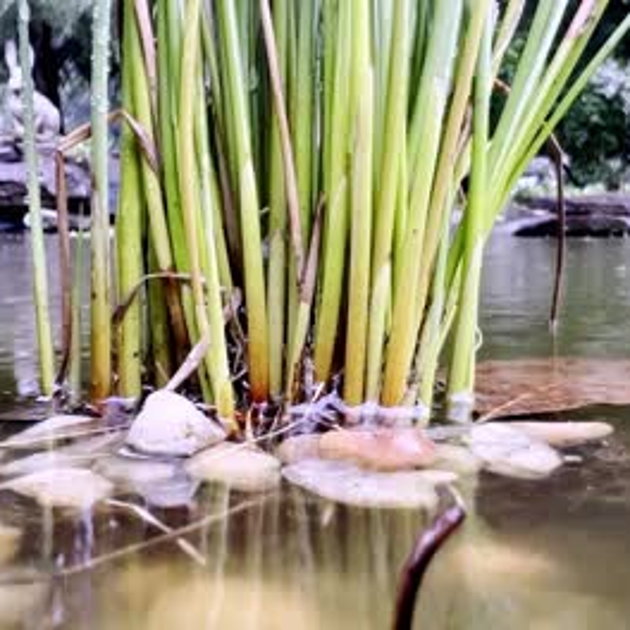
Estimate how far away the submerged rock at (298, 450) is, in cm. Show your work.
Endpoints: (275, 453), (318, 444)
Actual size ≈ 3.4 cm
Size in pixels = √((318 − 275)² + (453 − 444)²) = 44 px
Focal length ≈ 980 px
Distance = focal length × actual size / size in pixels = 980 × 3.4 / 44 = 75.7 cm
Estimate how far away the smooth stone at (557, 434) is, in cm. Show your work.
Endpoints: (502, 424), (611, 424)
Actual size ≈ 9.2 cm
Size in pixels = 611 − 502 = 109 px
Distance = focal length × actual size / size in pixels = 980 × 9.2 / 109 = 82.7 cm
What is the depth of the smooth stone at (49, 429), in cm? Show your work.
Endpoints: (5, 444), (89, 416)
Actual size ≈ 7.4 cm
Size in pixels = √((89 − 5)² + (444 − 416)²) = 89 px
Distance = focal length × actual size / size in pixels = 980 × 7.4 / 89 = 81.5 cm
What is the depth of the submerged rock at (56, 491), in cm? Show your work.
Endpoints: (11, 483), (111, 494)
Actual size ≈ 6.9 cm
Size in pixels = √((111 − 11)² + (494 − 483)²) = 101 px
Distance = focal length × actual size / size in pixels = 980 × 6.9 / 101 = 67.0 cm
